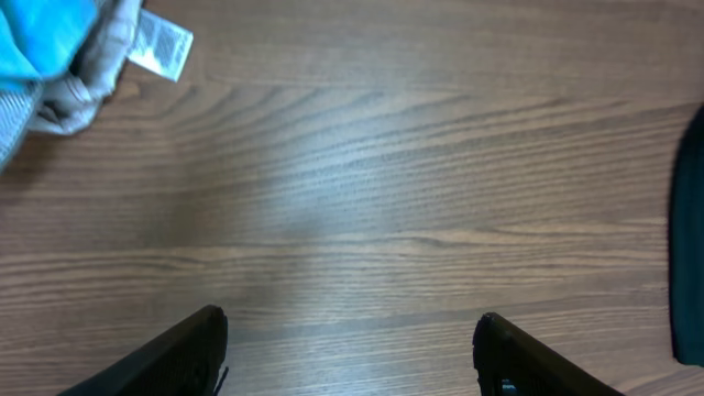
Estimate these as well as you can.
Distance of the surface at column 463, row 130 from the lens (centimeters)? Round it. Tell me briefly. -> The surface at column 463, row 130 sits about 32 centimetres away.
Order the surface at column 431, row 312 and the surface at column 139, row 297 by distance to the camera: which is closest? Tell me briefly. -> The surface at column 139, row 297, it seems.
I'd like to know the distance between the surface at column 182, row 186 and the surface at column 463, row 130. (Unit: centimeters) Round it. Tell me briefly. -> About 24 centimetres.
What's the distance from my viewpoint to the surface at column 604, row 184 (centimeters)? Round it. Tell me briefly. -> Roughly 35 centimetres from the viewpoint.
